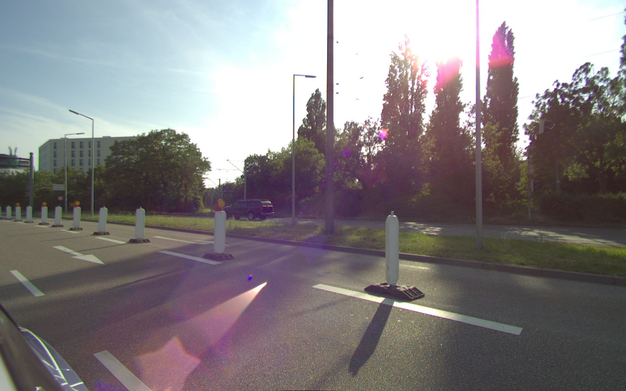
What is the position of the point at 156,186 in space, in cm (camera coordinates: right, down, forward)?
(-2544, -126, 5450)

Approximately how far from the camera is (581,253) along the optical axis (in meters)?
7.53

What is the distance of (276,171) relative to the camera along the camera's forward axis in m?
52.5

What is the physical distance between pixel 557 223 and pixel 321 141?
41.8m

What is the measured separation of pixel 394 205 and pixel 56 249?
2553 cm

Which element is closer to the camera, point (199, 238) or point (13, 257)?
point (13, 257)

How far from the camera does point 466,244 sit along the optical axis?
899 cm

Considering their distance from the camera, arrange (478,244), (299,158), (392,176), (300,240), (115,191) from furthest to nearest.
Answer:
1. (115,191)
2. (299,158)
3. (392,176)
4. (300,240)
5. (478,244)

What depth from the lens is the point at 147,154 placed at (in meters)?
48.0

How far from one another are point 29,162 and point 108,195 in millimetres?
20279

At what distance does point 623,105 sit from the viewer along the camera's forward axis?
62.4ft

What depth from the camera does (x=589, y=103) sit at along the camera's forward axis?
19.8m

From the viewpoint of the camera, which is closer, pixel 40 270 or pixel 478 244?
pixel 40 270

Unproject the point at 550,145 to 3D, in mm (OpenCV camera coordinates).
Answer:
(16333, -3232, 21900)

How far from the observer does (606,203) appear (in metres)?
21.0

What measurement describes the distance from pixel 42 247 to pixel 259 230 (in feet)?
24.4

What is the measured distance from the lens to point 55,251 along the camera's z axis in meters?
10.0

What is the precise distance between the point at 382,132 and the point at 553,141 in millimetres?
16083

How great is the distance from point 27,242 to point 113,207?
53.7 m

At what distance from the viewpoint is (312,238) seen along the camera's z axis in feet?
35.9

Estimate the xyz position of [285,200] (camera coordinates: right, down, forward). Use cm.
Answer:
(-285, 75, 4051)

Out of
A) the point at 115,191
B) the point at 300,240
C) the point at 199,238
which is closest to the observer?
the point at 300,240

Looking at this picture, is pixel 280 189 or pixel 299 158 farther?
pixel 280 189
